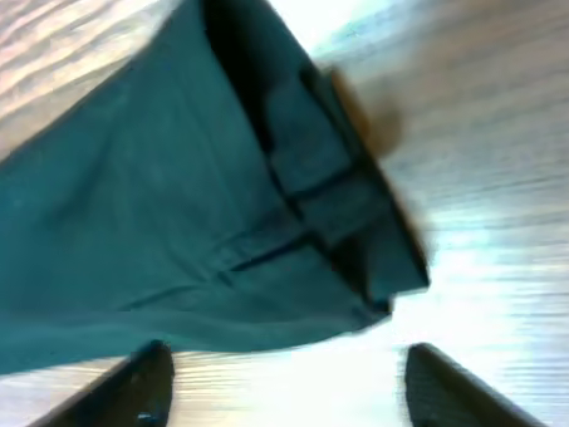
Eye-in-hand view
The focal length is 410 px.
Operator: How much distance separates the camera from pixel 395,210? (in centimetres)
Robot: 15.8
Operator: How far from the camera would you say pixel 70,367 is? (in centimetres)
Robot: 29.0
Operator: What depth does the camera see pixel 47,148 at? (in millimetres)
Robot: 184
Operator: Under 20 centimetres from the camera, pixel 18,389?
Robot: Nope.
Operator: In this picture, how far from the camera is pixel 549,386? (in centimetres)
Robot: 18.6
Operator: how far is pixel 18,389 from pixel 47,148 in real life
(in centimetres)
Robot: 25.5
